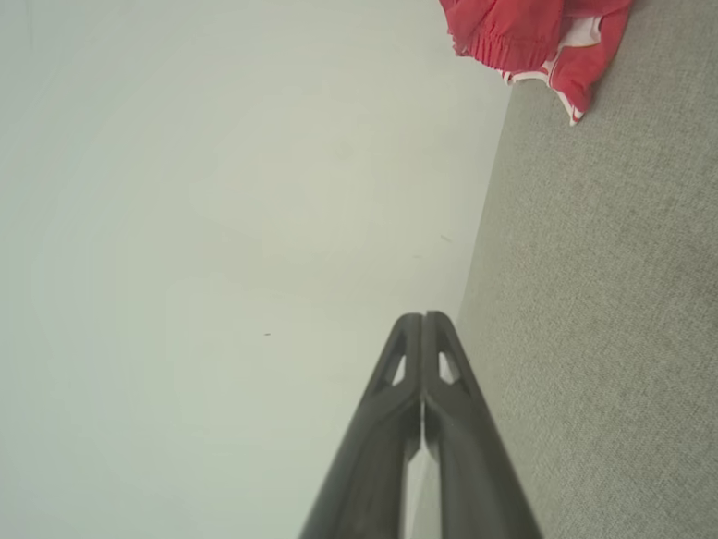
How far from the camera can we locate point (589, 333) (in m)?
0.223

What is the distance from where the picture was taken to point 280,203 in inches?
25.12

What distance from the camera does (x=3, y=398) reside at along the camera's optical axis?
0.695 metres

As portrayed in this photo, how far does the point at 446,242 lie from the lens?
0.633m

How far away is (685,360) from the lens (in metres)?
0.155

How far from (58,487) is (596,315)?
2.847 ft

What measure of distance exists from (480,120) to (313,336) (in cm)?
38.1

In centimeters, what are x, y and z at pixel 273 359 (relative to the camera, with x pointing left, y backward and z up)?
(12.6, -70.9, -13.6)

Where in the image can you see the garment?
[537,11]

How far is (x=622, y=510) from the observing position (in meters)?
0.173

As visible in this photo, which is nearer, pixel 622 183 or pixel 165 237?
pixel 622 183

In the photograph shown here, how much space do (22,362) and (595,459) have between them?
746 mm

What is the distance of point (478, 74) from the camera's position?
1.840ft

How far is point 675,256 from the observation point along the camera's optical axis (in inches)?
6.73

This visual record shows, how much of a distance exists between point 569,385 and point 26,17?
65.3 cm

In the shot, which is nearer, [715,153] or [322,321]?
[715,153]

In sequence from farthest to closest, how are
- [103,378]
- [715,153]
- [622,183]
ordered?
1. [103,378]
2. [622,183]
3. [715,153]

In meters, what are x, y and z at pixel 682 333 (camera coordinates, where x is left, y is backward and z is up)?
(-0.128, -0.159, -0.024)
